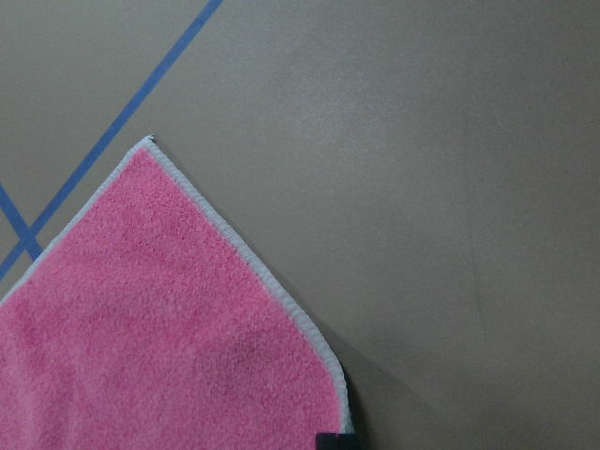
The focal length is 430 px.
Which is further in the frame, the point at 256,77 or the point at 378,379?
the point at 256,77

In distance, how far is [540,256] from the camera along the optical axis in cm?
17.1

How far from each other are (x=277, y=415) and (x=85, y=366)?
0.385 ft

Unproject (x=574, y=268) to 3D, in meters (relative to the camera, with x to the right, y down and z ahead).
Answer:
(0.105, 0.017, 0.165)

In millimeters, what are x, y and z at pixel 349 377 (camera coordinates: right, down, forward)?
(21, 66, 187)

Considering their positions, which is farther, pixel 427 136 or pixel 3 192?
pixel 3 192

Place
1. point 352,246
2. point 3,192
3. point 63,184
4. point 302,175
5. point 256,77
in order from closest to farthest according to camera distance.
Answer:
point 352,246, point 302,175, point 256,77, point 63,184, point 3,192

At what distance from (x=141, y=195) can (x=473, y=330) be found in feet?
0.637

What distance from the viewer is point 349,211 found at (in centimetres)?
20.7

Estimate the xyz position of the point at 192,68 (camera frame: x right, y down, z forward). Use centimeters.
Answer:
(-6.8, -9.8, 27.4)

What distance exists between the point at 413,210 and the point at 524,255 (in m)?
0.048

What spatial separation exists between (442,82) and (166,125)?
0.164 meters

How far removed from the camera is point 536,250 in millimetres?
172

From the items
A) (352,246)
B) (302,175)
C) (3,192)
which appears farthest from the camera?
(3,192)

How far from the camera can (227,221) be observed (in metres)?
0.232

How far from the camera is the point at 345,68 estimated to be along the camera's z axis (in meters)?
0.229

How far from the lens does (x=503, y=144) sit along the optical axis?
188 mm

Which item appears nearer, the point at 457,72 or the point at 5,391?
the point at 457,72

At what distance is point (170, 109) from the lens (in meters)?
0.272

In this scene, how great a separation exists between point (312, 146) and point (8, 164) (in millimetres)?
246

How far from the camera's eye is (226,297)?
21.4 centimetres

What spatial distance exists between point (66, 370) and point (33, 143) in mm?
174

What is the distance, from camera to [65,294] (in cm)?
25.7
